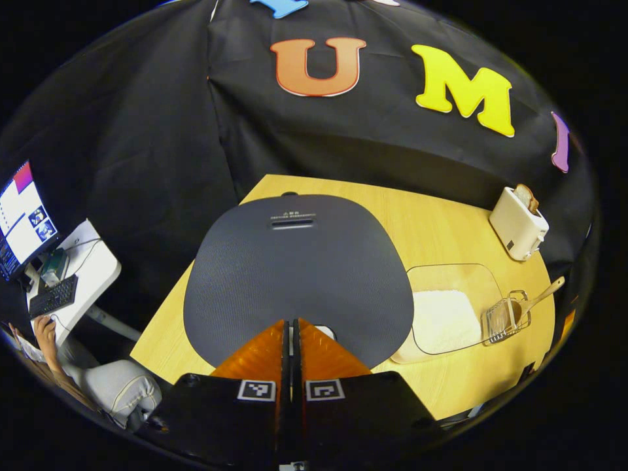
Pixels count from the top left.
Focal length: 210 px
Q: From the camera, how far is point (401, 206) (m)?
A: Estimated at 0.601 meters.
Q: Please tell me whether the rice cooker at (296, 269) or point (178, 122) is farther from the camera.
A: My answer is point (178, 122).
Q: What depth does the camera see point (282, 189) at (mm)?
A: Looks like 679 millimeters.
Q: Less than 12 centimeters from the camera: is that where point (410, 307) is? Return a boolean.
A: false
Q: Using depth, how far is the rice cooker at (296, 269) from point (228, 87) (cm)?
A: Somewhere around 80.0 centimeters.
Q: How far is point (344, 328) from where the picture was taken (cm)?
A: The camera is 14.1 centimeters from point (344, 328).
